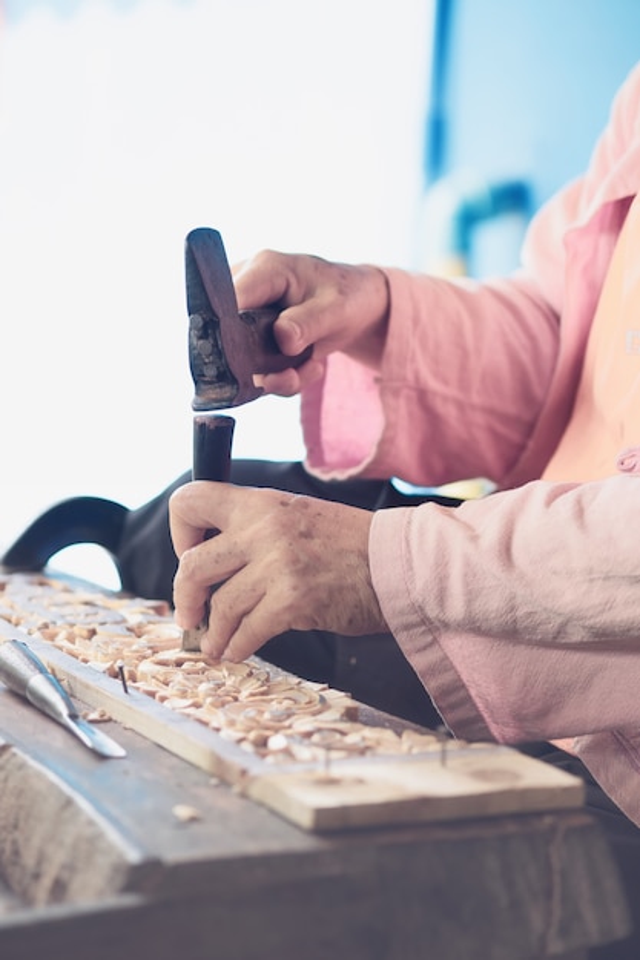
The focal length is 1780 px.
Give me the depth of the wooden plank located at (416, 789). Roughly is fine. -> Depth: 96cm.
